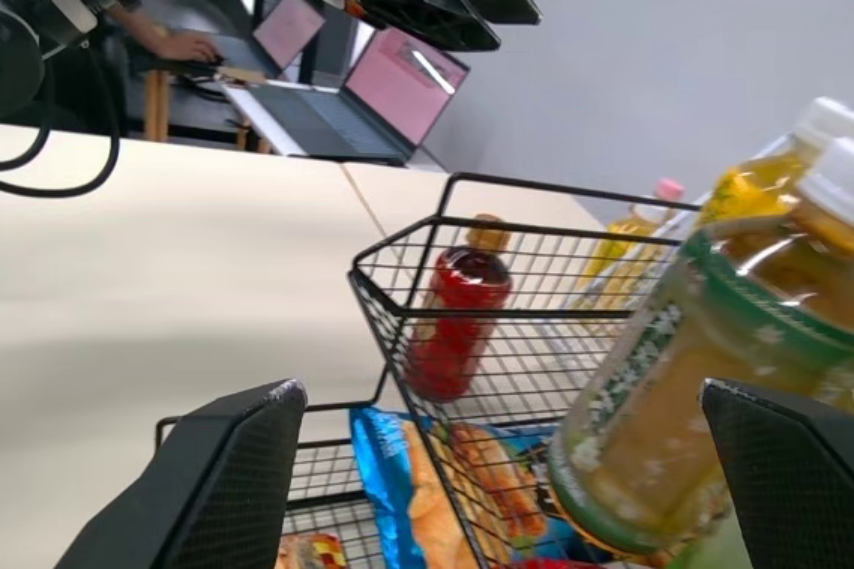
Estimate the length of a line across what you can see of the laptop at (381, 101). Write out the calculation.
Physical size ≈ 36.0 cm
Edge pixels: (295, 140), (464, 65)
Size in the image = √((464 - 295)² + (140 - 65)²) = 185 px
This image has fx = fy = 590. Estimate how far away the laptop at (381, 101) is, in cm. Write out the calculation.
Distance = focal length × physical size / size in the image = 590 × 36.0 / 185 = 114.8 cm
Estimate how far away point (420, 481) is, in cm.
30.6
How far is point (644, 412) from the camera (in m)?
0.19
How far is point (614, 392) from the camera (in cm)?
19.9
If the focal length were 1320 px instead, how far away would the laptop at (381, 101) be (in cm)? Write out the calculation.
Distance = focal length × physical size / size in the image = 1320 × 36.0 / 185 = 256.9 cm
